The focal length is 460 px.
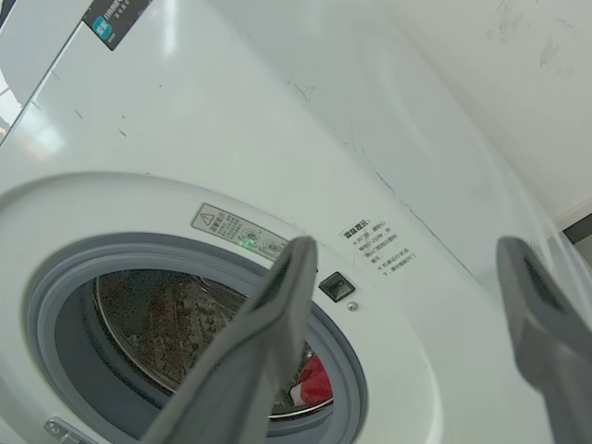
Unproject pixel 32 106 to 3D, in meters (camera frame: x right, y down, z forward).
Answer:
(-0.177, -0.080, 0.360)

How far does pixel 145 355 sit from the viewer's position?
2.211 feet

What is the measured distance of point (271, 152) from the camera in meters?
0.317

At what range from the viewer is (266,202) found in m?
0.338

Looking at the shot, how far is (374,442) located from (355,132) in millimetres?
342

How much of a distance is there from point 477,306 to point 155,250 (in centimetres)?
26.7

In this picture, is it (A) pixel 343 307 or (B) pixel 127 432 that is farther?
(B) pixel 127 432

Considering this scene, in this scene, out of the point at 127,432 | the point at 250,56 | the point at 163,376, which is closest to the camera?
the point at 250,56

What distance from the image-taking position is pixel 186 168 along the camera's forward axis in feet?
1.126

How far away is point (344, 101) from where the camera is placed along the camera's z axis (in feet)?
1.120

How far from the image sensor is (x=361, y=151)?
0.310 metres

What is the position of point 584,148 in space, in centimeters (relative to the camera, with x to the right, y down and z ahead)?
(57.2, -15.1, 82.3)

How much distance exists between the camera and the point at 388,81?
474mm

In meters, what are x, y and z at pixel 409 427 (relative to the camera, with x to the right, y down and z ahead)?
(0.114, 0.210, 0.454)

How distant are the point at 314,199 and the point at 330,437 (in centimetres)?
29.9

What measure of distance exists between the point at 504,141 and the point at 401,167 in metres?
0.640

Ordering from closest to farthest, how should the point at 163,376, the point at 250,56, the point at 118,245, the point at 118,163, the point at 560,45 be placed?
the point at 250,56 < the point at 118,163 < the point at 118,245 < the point at 163,376 < the point at 560,45

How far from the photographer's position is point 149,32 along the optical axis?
0.303 meters

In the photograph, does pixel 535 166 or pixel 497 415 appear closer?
pixel 497 415

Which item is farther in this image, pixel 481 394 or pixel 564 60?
pixel 564 60

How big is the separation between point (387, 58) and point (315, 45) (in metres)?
0.188

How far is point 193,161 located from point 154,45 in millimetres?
75

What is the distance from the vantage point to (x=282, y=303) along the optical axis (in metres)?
0.092
